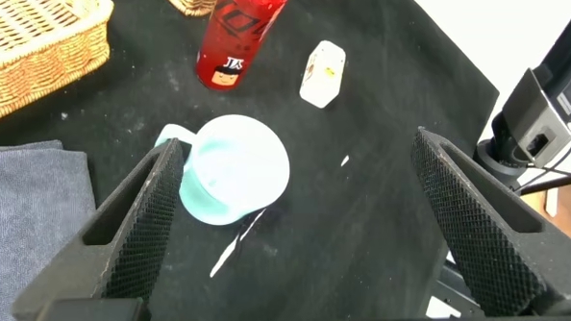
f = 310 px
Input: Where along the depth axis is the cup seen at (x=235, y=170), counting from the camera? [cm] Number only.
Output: 23.5
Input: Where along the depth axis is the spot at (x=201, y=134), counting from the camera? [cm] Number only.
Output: 23.2
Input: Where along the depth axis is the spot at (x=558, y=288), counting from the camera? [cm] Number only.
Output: 6.7
